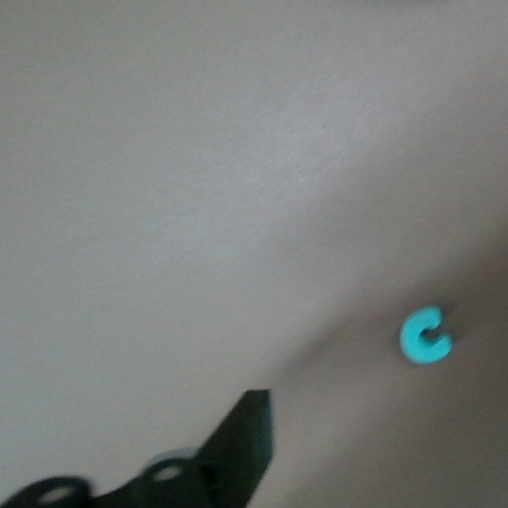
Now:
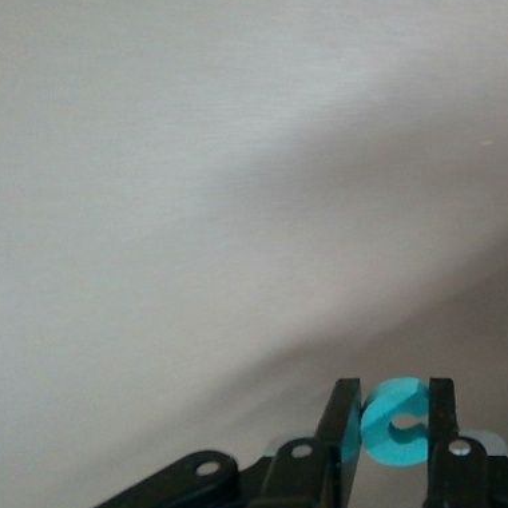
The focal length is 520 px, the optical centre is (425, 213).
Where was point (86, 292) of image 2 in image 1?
[129, 302]
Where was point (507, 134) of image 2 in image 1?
[416, 142]
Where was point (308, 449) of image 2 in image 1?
on the gripper
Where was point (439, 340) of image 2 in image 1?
[392, 301]
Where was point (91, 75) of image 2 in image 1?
[116, 145]
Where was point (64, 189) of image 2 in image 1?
[106, 229]
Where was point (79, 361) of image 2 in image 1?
[130, 355]
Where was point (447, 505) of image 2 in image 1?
on the gripper
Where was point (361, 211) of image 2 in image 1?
[320, 213]
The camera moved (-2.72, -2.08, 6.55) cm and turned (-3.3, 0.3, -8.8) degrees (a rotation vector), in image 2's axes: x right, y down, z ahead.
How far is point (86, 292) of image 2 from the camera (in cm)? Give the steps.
Same point in image 1: (129, 302)
Lens distortion: small
With the camera's turn undone = (129, 302) rotated by (3.3, -0.3, 8.8) degrees = (119, 226)
Parallax in y = 226 - 292 = -66 px
Pixels from centre = 226 - 213 = 13 px
Depth = (focal length * move down - pixels from centre * move ahead) / parallax = (520 * (-2.08) - 13 * 6.55) / (-66) = (-1081.6 - 85.15) / (-66) = -1166.75 / (-66) = 17.7 cm
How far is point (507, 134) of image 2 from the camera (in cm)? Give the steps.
Same point in image 1: (416, 142)
Lens distortion: small
With the camera's turn undone = (416, 142) rotated by (3.3, -0.3, 8.8) degrees = (427, 111)
Parallax in x = 427 - 507 = -80 px
Pixels from centre = 427 - 425 = 2 px
Depth = (focal length * move right - pixels from centre * move ahead) / parallax = (520 * (-2.72) - 2 * 6.55) / (-80) = (-1414.4 - 13.1) / (-80) = -1427.5 / (-80) = 17.8 cm
